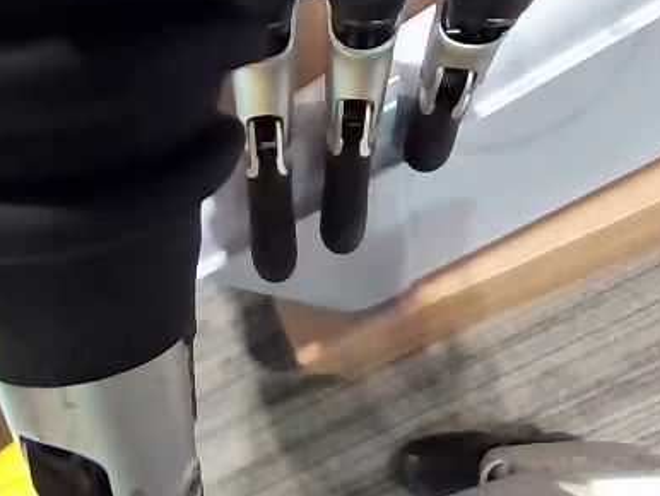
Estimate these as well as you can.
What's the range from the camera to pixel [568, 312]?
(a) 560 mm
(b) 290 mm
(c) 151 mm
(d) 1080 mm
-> (a) 560 mm
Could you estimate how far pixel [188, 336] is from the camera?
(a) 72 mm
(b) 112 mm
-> (a) 72 mm
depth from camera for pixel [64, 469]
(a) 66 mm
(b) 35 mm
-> (a) 66 mm
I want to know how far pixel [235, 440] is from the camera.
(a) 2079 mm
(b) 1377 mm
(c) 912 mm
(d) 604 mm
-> (d) 604 mm
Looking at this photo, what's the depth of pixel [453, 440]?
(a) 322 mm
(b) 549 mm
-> (b) 549 mm
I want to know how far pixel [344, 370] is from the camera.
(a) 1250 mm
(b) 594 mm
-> (b) 594 mm
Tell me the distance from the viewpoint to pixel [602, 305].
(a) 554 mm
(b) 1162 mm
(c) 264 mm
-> (a) 554 mm
